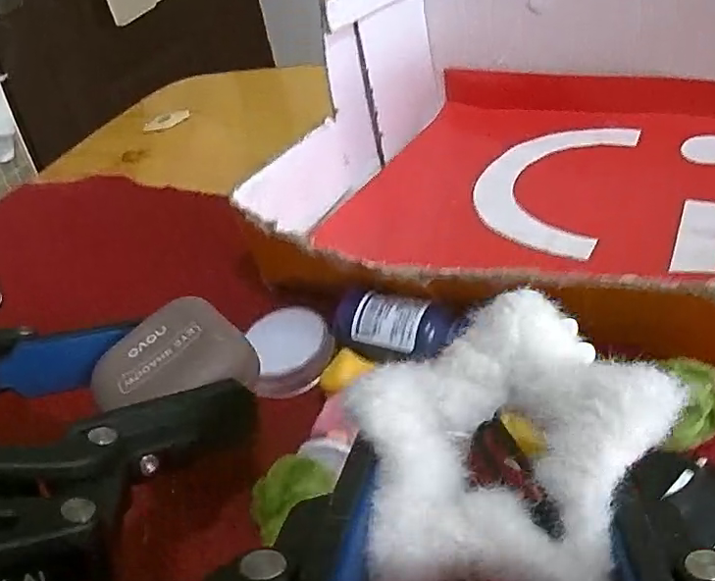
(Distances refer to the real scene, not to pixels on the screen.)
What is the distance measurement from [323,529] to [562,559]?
0.037 meters

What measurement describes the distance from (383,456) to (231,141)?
0.410 meters

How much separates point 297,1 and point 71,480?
1.671 meters

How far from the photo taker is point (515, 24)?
0.346 metres

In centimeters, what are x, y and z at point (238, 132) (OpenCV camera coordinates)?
(-10.2, -12.9, 48.8)

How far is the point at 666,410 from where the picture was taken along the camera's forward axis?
0.094m

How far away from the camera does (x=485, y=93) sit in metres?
0.382

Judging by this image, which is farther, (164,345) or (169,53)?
(169,53)

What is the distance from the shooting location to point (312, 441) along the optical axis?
18.6 centimetres

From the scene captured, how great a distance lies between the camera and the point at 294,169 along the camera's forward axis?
0.964ft

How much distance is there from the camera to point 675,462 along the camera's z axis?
0.141 meters

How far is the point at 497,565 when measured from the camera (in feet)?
0.294

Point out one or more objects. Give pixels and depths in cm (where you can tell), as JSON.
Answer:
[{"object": "white fluffy star", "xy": [520, 454]}, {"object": "round pale lid", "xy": [289, 346], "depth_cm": 23.6}]

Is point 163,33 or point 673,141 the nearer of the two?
point 673,141

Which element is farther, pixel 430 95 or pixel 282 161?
pixel 430 95

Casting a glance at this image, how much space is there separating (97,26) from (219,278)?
3.855 feet

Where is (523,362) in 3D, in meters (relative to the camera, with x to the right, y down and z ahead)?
(0.030, 0.013, 0.109)

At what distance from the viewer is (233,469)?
0.684 feet
